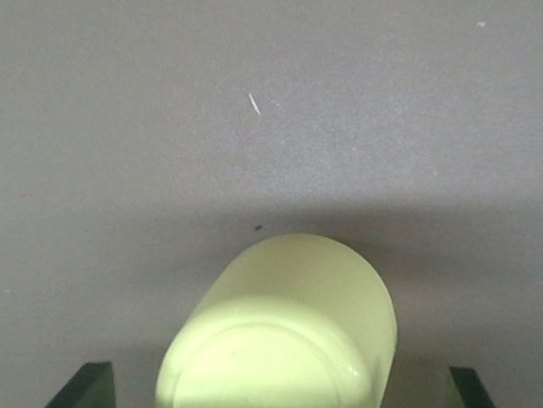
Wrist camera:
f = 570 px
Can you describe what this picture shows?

A pale yellow-green, rounded object that looks like a cup lies on a plain grey surface, with dark gripper tips at the bottom edge on either side of it.

Measure how far the yellow cup at column 275, row 386 is from the gripper's fingertips.

0.026 metres

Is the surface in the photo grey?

Yes, it's grey.

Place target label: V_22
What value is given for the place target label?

V_22

